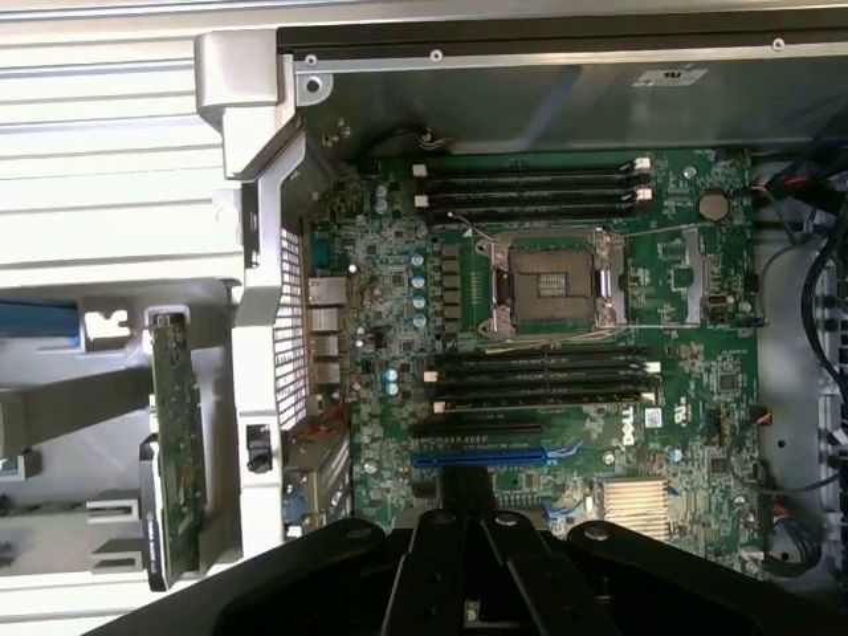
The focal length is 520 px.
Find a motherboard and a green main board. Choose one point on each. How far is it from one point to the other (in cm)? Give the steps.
Motherboard: pixel (537, 318), depth ≈ 35.4 cm
Green main board: pixel (708, 361), depth ≈ 35.6 cm
Difference across the image ≈ 12.3 cm
Depth difference = 35.6 - 35.4 = 0.2 cm
Straight-line distance = sqrt(difference across the image^2 + depth difference^2) = sqrt(12.3^2 + 0.2^2) = 12.3 cm
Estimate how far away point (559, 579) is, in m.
0.082
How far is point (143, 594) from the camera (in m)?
0.380
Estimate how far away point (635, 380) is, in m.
0.350
